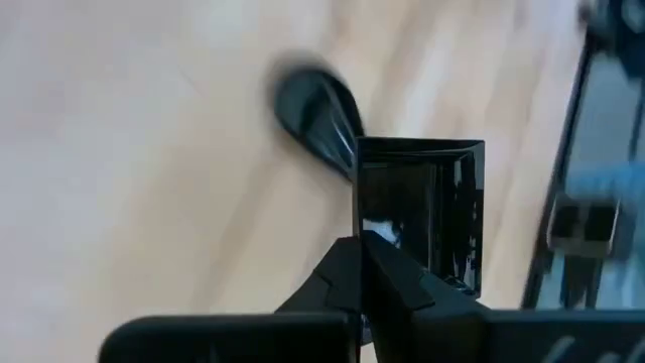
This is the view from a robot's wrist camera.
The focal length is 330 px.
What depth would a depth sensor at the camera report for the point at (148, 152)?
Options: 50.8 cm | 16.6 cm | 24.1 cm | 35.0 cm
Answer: 16.6 cm
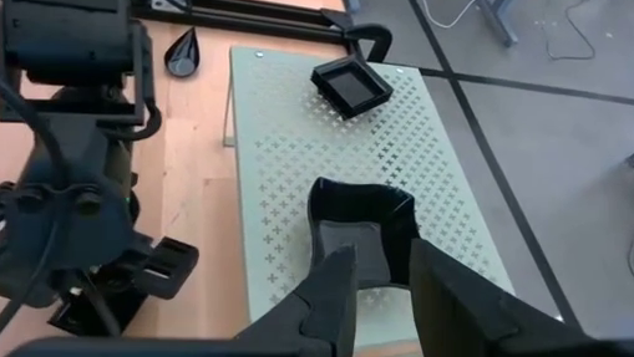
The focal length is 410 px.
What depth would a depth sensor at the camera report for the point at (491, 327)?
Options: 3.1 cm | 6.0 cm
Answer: 6.0 cm
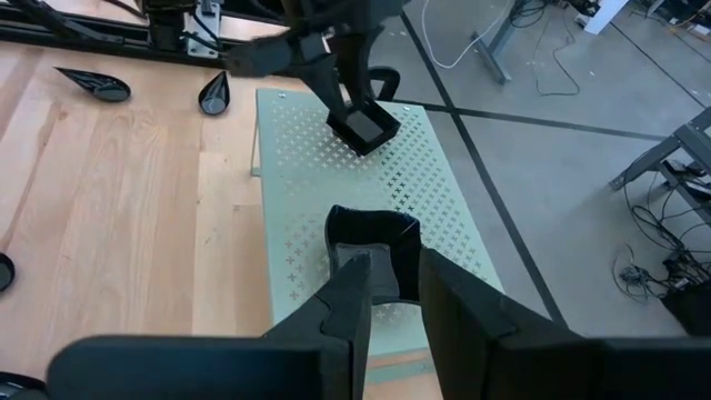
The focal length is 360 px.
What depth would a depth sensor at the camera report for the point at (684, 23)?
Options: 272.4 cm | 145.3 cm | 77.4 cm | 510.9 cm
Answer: 510.9 cm
